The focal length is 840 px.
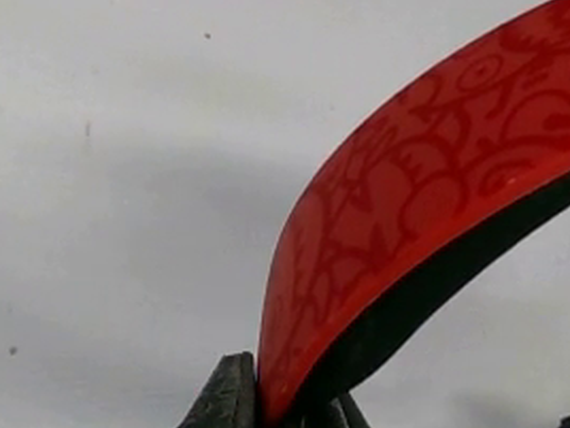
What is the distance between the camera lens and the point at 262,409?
11.7cm

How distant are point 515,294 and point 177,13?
0.310 metres

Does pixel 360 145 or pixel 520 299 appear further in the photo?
pixel 520 299

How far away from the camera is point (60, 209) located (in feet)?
1.367

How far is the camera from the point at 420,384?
1.785ft

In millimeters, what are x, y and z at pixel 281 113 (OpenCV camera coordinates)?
(-1, -57, 488)

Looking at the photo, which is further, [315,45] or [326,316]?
[315,45]

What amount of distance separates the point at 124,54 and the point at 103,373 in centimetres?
16.3

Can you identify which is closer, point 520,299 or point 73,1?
point 73,1

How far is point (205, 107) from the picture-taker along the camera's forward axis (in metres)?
0.461

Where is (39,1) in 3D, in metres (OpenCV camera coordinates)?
(-0.117, -0.101, 0.413)

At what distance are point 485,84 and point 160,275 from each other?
0.355 metres

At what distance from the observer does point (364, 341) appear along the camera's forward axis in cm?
11.0

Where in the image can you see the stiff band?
[568, 90]

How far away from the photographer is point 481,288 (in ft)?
1.883

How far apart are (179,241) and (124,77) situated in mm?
89

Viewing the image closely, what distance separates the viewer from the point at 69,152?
1.376 ft

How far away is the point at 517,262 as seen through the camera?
1.951ft
